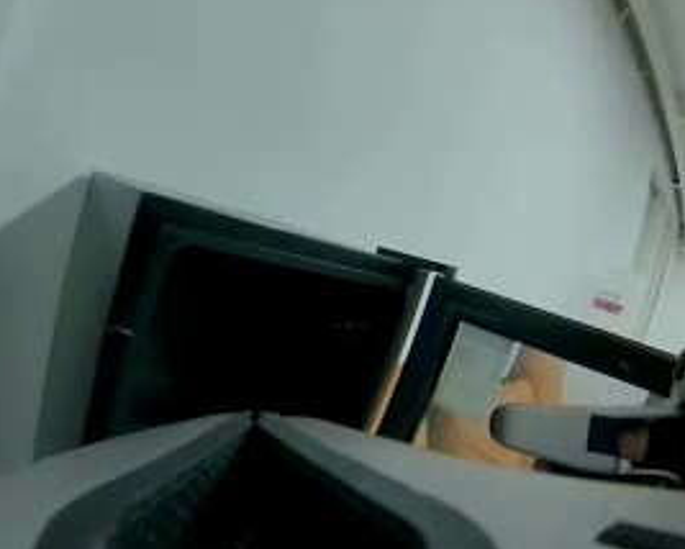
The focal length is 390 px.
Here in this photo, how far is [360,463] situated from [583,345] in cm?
41.2

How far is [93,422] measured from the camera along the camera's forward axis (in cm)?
27.4

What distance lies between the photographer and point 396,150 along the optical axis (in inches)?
35.87

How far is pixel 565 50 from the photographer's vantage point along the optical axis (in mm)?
1419

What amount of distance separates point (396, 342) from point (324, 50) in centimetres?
57.4

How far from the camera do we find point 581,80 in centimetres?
158.0

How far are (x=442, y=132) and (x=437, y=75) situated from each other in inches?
5.82

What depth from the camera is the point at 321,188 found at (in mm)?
802

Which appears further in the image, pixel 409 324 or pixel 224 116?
pixel 224 116

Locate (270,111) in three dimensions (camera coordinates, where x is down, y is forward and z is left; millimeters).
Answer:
(-302, 670, 125)

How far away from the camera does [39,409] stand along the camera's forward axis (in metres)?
0.544

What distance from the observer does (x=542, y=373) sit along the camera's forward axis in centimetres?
44.6

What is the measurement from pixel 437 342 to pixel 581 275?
6.836 feet

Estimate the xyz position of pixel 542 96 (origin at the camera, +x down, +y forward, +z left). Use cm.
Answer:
(-63.5, 134.5, -77.4)

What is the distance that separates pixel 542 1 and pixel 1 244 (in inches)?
70.63

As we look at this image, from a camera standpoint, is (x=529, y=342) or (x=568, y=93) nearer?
(x=529, y=342)

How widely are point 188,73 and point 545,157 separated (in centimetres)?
139.4

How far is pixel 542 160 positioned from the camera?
145.2 centimetres

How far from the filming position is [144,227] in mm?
259

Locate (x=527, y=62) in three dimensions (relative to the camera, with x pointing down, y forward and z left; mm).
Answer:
(-704, 1224, -673)

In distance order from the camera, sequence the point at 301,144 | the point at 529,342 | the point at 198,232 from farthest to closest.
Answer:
the point at 301,144, the point at 529,342, the point at 198,232

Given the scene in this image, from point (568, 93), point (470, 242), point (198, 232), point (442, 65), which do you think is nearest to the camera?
point (198, 232)
